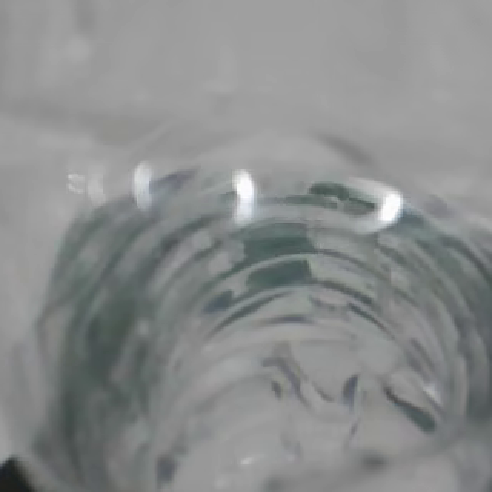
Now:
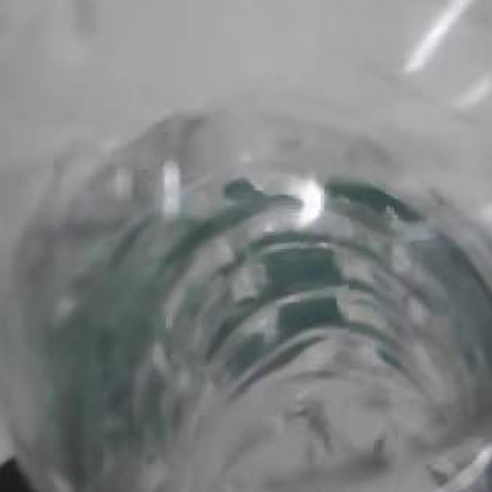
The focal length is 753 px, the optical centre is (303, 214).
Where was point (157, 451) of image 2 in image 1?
on the gripper
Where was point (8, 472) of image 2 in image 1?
on the gripper
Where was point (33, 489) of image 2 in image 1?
on the gripper
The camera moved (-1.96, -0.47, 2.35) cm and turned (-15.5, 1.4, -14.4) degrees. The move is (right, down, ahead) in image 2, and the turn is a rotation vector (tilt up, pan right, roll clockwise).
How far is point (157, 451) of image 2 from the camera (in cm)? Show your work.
Match in image 1: it moves with the camera, so can't triangulate
Depth by eye ~ 10.9 cm
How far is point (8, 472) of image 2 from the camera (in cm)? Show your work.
Match in image 1: it moves with the camera, so can't triangulate
Depth by eye ~ 8.2 cm
